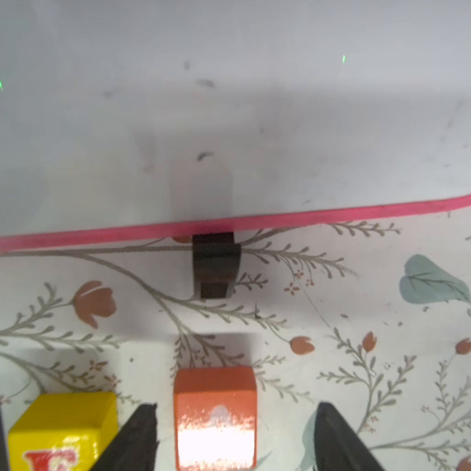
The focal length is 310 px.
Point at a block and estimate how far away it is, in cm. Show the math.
Pixel: (216, 392)
Opposite edges: (175, 421), (256, 417)
Apparent span = √((256 - 175)² + (421 - 417)²) = 81 px
Real span ≈ 2.7 cm
Distance = focal length × real span / apparent span = 310 × 2.7 / 81 = 10.3 cm
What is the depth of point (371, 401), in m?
0.128
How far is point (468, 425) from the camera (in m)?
0.134
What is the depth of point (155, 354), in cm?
11.7
